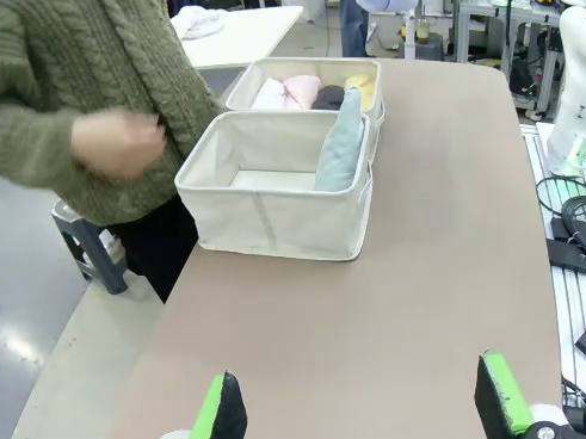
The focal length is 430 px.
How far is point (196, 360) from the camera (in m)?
0.588
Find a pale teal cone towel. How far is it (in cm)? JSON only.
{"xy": [340, 143], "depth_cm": 64.6}
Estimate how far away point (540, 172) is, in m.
0.989
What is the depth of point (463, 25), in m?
2.159
